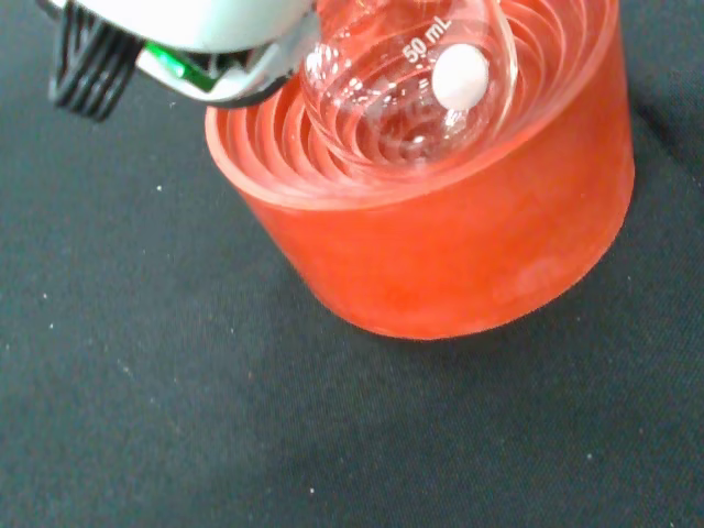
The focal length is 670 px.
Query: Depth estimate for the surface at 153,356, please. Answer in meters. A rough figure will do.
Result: roughly 0.19 m
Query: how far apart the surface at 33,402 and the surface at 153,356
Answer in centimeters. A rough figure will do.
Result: roughly 4 cm
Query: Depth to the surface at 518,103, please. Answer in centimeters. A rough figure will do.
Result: roughly 14 cm
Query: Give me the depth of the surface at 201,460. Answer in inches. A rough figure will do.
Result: roughly 7 in
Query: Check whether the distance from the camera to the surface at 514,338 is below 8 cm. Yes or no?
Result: no
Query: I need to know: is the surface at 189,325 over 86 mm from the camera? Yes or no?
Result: yes
